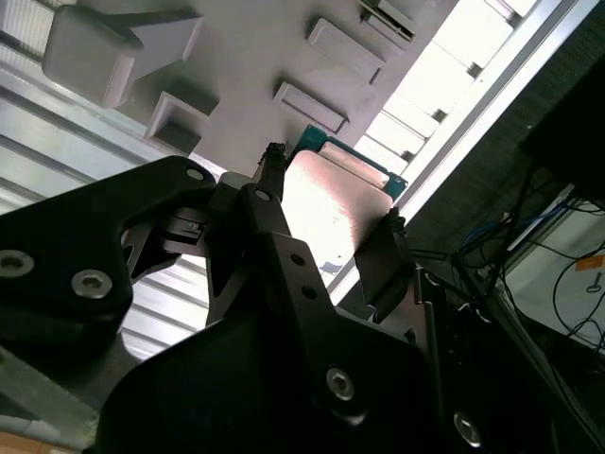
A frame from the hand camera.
**Question:** I need to know: is the cpu located at (331, 203) over 0.3 metres from the camera?
**Answer:** no

**Question:** I need to know: is the spot at (286, 248) over 0.05 metres from the camera?
**Answer:** yes

**Question:** I need to know: is the spot at (547, 209) over 2.1 metres from the camera?
**Answer:** no

